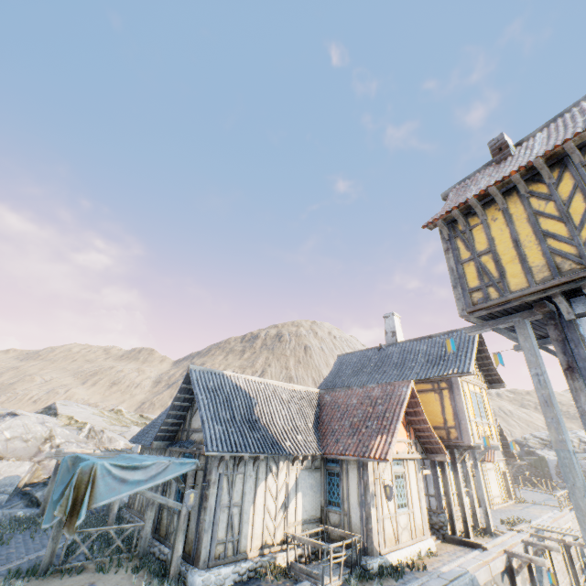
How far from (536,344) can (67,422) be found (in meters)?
35.0

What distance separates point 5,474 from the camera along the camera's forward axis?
15.4 m

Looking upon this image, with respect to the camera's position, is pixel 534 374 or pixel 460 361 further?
pixel 460 361

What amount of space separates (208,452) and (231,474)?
4.53ft

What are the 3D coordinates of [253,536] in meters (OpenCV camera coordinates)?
(-1.32, 8.05, 9.70)

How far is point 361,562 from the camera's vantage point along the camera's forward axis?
960cm

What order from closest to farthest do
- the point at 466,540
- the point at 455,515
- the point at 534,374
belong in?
the point at 534,374
the point at 466,540
the point at 455,515

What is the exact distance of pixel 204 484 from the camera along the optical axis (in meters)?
9.59

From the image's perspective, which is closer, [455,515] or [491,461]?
[455,515]

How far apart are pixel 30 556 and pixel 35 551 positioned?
0.60 metres

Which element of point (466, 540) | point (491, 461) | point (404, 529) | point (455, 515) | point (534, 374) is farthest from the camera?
point (491, 461)

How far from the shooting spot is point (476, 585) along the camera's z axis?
9.82 metres

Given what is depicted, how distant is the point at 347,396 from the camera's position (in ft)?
48.2

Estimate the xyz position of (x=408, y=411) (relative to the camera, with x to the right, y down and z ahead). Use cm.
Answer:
(529, 542, 1339)

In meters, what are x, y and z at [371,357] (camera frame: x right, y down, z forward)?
(5.44, 4.49, 20.36)

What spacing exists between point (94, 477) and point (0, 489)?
1291 cm

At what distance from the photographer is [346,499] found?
1115cm

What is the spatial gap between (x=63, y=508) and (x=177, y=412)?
5.19 metres

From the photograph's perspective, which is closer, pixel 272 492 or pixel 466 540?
pixel 272 492

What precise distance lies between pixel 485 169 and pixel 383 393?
32.0ft

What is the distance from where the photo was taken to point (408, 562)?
10.7 metres

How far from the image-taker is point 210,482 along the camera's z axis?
945 cm

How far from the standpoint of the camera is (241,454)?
9.91 metres
